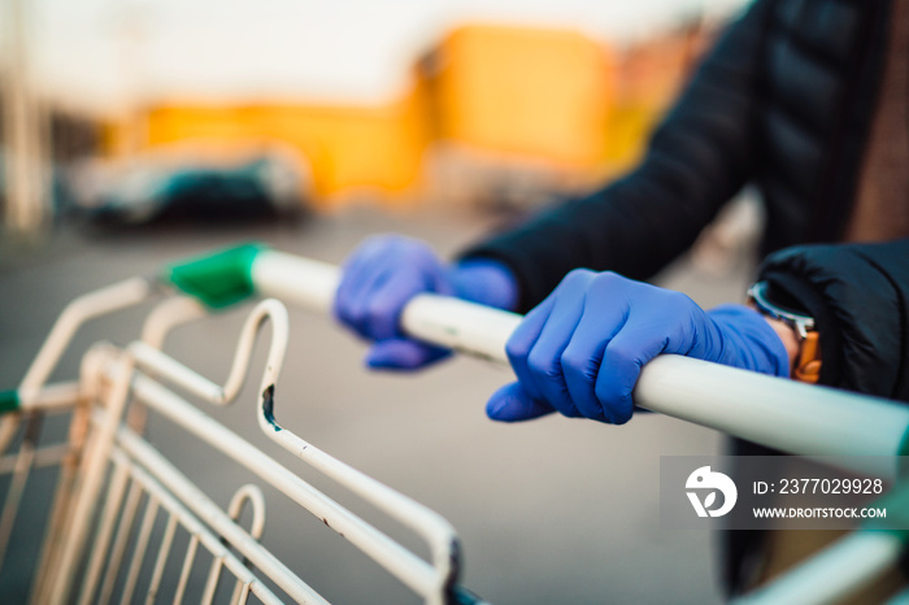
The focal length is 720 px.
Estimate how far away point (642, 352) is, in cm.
37.9
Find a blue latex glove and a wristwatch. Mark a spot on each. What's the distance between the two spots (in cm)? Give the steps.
Blue latex glove: pixel (618, 344), depth: about 37.9 cm
Wristwatch: pixel (797, 326), depth: about 43.0 cm
Gap across the image: about 11.8 cm
Depth gap = 43.0 - 37.9 = 5.1 cm
Distance = sqrt(gap across the image^2 + depth gap^2) = sqrt(11.8^2 + 5.1^2) = 12.9 cm
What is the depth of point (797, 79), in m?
0.632
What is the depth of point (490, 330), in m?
0.441
